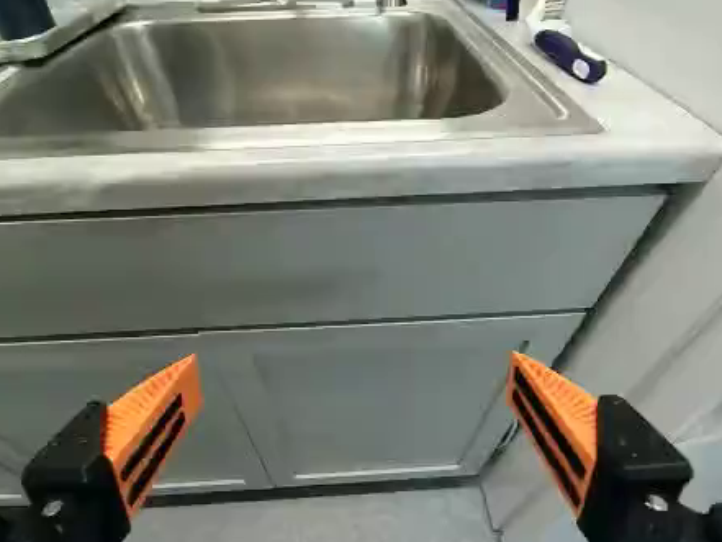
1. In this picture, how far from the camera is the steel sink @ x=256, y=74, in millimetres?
657 mm
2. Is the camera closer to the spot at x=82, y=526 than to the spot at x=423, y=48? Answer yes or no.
yes
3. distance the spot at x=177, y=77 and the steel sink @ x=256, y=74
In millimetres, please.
131 mm
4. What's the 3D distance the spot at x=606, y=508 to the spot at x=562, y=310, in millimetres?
375 mm
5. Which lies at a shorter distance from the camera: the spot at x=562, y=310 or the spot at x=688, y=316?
the spot at x=688, y=316
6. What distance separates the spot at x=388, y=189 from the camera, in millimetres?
312 mm
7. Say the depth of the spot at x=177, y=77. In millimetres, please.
647 mm
